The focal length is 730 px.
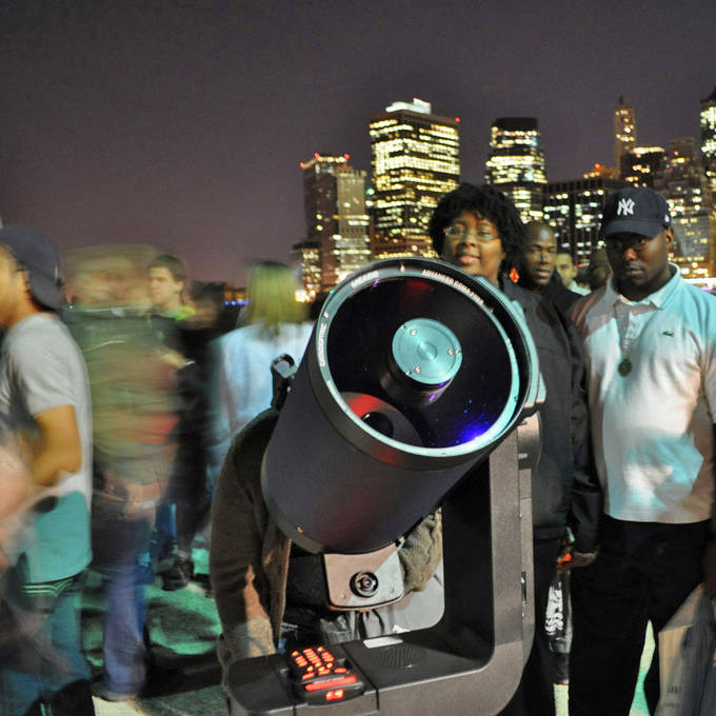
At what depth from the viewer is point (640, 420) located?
2143 mm

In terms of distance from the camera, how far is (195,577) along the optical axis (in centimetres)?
454

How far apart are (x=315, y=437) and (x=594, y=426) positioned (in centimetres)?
157

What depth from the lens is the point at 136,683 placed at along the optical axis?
3.17 meters

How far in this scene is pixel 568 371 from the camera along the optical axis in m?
2.07

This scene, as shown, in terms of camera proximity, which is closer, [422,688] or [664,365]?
[422,688]

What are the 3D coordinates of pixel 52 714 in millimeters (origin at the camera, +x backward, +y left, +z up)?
(-2035, 858, -1000)

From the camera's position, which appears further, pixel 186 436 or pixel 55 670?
pixel 186 436

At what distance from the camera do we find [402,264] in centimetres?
95

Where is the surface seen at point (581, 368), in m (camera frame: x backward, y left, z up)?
(-2.15, -0.66, -0.03)

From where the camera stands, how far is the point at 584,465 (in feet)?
7.40

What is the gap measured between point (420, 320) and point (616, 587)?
67.1 inches

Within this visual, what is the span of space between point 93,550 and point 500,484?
251 centimetres

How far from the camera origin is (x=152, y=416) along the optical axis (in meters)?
3.13

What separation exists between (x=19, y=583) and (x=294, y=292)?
2196mm

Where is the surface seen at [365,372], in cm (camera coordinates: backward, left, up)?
(-97, -1, -2)

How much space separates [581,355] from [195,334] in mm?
2626

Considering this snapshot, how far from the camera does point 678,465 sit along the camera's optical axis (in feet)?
7.00

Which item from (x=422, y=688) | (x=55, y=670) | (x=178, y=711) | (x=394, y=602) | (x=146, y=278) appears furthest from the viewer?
(x=146, y=278)

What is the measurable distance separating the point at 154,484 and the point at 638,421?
199 cm

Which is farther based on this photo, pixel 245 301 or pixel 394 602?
pixel 245 301

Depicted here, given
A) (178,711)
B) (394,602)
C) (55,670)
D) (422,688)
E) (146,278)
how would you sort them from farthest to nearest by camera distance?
1. (146,278)
2. (178,711)
3. (55,670)
4. (394,602)
5. (422,688)

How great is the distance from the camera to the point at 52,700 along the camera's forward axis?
208cm
